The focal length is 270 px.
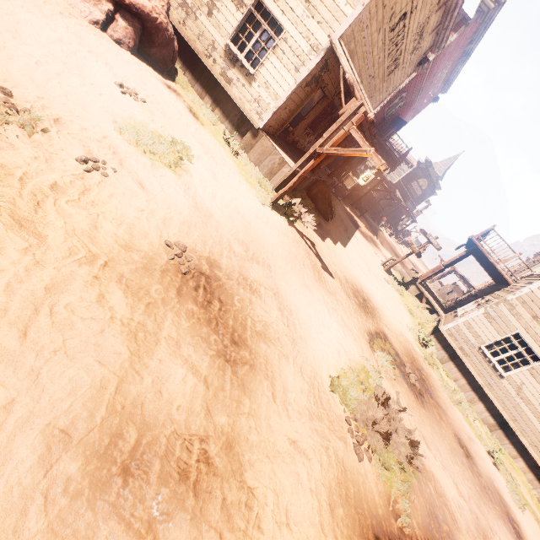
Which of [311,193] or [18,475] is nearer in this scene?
[18,475]

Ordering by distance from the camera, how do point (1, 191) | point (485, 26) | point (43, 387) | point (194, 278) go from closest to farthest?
point (43, 387)
point (1, 191)
point (194, 278)
point (485, 26)

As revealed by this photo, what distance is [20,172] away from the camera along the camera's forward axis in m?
2.95

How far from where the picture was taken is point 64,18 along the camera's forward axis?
5805 mm

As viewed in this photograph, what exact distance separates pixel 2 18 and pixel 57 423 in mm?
6206

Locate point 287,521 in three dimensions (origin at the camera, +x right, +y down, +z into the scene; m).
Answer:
(0.18, 2.61, 2.79)

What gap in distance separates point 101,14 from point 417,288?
1855cm

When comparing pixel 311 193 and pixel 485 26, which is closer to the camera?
pixel 311 193

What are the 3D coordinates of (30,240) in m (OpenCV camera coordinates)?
(-2.33, -0.28, 2.63)

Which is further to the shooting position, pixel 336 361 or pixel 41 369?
pixel 336 361

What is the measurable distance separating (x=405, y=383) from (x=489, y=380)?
7.00 m

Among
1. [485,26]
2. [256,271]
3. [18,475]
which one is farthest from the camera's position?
[485,26]

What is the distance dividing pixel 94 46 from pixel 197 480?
844 centimetres

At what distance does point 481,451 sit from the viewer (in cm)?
931

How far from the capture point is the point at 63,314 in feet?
8.05

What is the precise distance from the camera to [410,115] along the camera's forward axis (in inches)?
1056

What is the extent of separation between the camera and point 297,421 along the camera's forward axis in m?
3.76

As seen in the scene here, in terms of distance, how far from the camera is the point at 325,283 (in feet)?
26.0

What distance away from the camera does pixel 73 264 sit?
2805 millimetres

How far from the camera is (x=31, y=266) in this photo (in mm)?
2514

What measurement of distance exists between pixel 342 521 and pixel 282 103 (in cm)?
988

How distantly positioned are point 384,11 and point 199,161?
7.32m

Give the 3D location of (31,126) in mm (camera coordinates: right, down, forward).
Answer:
(-2992, -1806, 3389)
